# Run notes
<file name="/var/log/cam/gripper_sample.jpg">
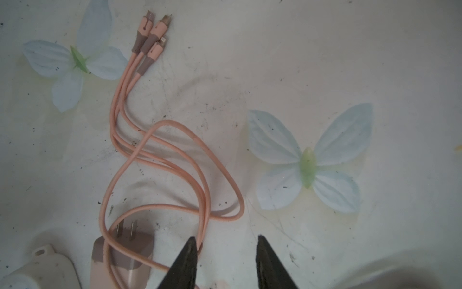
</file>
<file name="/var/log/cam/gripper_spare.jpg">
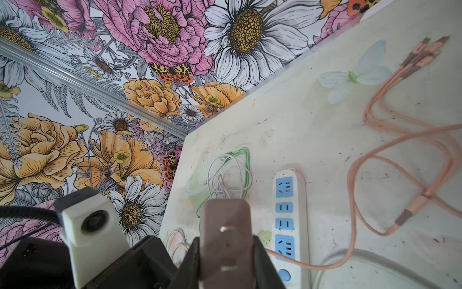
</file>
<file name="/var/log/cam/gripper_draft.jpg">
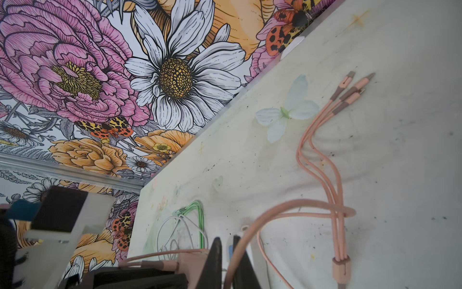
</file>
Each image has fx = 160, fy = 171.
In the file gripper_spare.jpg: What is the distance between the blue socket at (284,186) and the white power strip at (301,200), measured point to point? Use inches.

1.3 in

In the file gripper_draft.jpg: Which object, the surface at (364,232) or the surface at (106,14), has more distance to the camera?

the surface at (106,14)

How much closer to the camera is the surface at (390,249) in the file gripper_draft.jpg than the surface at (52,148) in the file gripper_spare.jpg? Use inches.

19.0 in

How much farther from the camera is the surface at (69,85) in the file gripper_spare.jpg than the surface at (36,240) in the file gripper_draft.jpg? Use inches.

22.4 in

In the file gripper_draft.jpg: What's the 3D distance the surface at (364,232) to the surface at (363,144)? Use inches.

3.4 in

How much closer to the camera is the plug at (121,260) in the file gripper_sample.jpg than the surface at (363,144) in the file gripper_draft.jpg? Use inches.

2.0 in

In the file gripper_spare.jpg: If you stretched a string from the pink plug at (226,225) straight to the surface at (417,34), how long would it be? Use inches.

14.9 in

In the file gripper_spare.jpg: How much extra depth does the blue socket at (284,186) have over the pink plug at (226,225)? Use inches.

8.3 in

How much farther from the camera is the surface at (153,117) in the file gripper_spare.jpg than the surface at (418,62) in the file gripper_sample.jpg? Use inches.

28.8 in

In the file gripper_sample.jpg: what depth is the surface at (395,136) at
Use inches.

5.3 in

